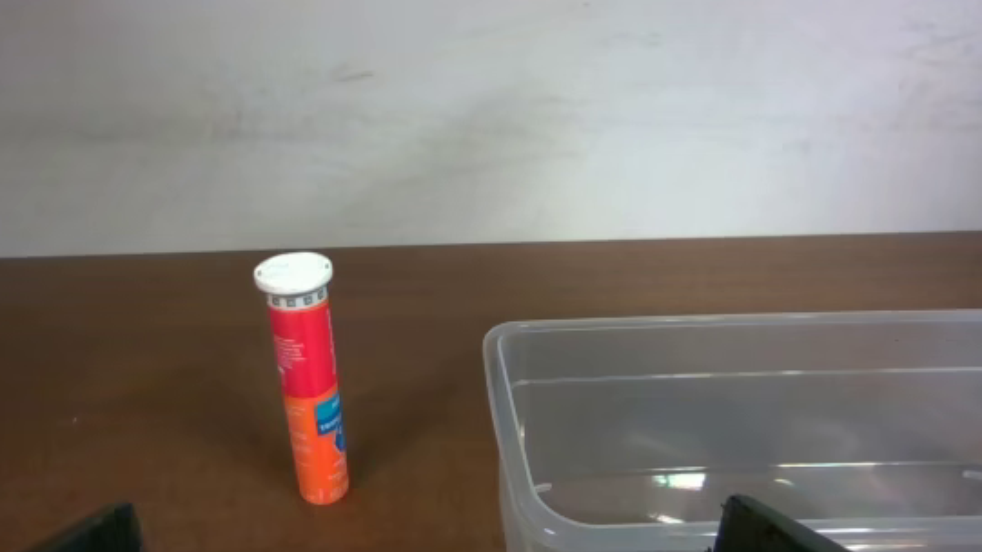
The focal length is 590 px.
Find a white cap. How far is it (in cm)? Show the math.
Location: (291, 275)
Edges: (255, 274), (331, 274)
Size in pixels = 331 - 255 = 76 px
Real size ≈ 3.4 cm
Depth = focal length × real size / size in pixels = 590 × 3.4 / 76 = 26.4 cm
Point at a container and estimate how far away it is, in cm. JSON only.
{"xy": [835, 414], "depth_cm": 33.1}
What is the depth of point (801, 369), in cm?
31.5
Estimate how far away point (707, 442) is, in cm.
33.7
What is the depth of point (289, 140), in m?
0.576
